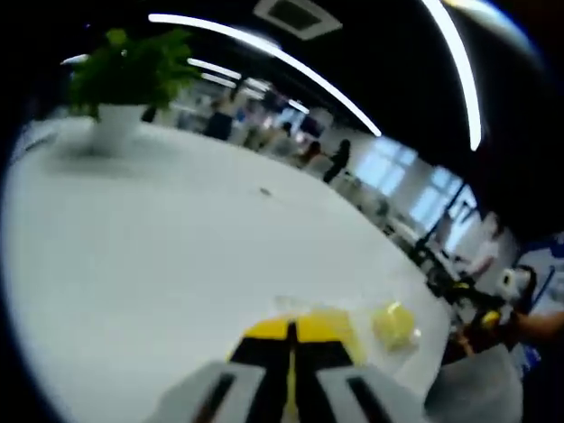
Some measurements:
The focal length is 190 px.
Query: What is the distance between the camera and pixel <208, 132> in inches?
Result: 91.8
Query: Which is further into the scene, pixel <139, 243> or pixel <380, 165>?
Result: pixel <380, 165>
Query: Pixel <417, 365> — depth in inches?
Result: 6.8
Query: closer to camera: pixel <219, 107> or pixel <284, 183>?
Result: pixel <284, 183>
